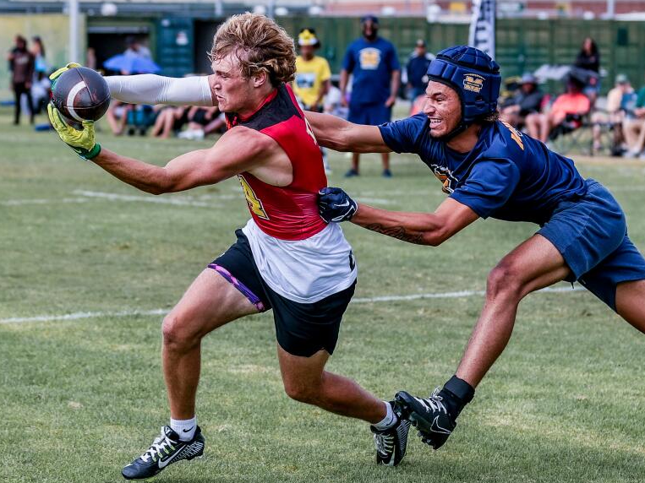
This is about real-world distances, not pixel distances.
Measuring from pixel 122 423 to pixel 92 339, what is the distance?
1993 mm

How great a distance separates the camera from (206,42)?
4493cm

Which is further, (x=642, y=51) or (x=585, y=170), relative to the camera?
(x=642, y=51)

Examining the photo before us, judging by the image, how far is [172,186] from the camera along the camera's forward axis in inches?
206

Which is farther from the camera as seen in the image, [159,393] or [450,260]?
[450,260]

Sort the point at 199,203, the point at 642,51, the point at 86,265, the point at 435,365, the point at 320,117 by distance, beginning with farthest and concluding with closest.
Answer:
the point at 642,51
the point at 199,203
the point at 86,265
the point at 435,365
the point at 320,117

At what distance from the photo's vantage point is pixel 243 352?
823 cm

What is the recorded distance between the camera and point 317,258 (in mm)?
5594

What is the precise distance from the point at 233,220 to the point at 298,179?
9.03 metres

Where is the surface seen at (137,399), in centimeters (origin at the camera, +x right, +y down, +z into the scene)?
(-91, 78, 706)

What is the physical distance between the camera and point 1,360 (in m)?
7.91

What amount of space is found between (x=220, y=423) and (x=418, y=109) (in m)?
19.0

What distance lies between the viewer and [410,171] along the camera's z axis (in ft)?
68.9

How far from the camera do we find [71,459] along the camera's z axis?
5997 mm

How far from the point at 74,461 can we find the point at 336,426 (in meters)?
1.28

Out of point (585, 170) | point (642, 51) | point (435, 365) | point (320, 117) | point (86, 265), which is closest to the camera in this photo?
point (320, 117)

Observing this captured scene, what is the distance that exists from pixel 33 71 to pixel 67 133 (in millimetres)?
29228

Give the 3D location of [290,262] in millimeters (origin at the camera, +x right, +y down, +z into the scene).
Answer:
(-125, 81, 5584)

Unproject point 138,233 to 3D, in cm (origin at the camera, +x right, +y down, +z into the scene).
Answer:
(-172, -8, 1344)

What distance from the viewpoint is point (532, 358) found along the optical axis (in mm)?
8093

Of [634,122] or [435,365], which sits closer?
[435,365]

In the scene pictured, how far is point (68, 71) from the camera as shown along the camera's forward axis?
5274 millimetres

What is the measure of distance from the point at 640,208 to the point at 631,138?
29.7ft
